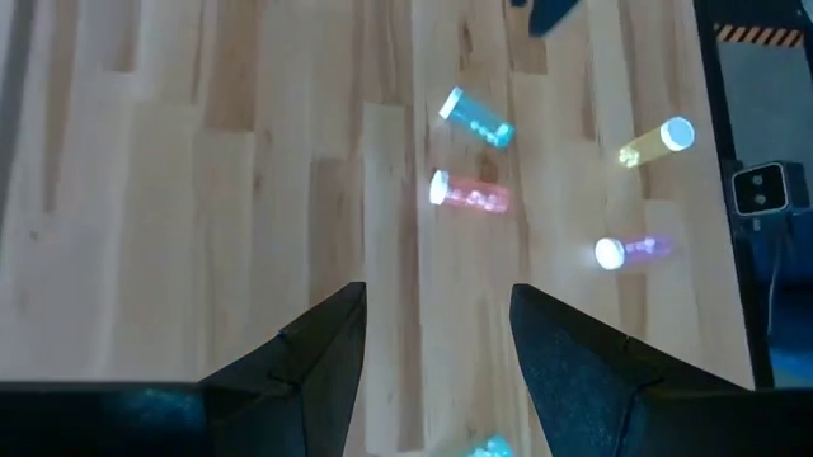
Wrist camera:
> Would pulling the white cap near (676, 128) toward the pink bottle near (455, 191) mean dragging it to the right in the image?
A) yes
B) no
B
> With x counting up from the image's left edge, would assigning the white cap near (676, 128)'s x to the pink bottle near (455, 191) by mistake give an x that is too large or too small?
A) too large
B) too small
A
